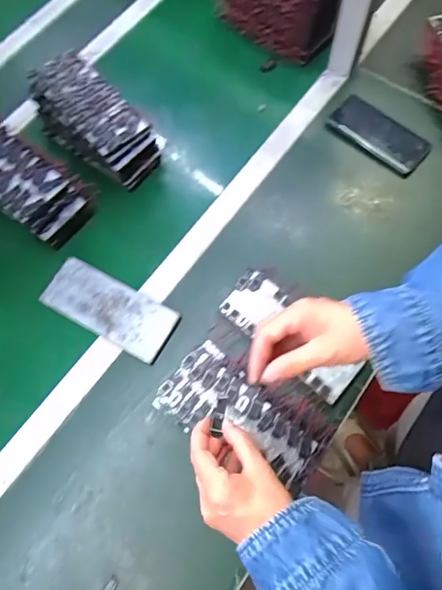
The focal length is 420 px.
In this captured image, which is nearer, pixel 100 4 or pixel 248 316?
pixel 248 316

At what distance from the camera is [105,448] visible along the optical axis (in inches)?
21.78

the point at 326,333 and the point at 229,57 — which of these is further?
the point at 229,57

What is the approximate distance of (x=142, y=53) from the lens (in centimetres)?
73.0

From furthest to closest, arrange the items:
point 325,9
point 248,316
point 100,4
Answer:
point 100,4 > point 325,9 > point 248,316

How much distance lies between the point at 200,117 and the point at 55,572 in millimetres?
733

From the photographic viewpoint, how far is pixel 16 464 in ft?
1.80

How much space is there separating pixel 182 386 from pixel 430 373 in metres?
0.29

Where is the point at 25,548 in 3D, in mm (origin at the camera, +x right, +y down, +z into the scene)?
(-237, 308, 512)

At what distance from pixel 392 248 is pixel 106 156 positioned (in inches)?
19.03

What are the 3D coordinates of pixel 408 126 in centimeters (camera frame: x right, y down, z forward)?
(30.9, -27.7, 69.2)

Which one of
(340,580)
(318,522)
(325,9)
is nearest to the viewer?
(340,580)

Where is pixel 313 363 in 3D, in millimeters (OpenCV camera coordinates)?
(81, 60, 368)

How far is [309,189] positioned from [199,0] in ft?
1.25

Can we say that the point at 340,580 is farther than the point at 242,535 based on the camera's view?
No

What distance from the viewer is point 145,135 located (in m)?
0.61

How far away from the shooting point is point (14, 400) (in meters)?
0.69

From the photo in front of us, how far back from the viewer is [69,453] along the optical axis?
547 millimetres

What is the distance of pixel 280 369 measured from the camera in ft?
1.23

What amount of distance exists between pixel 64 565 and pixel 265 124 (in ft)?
2.44

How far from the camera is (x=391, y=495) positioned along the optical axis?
424 millimetres

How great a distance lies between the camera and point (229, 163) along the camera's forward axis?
82.5cm

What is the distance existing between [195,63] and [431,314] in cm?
61.4
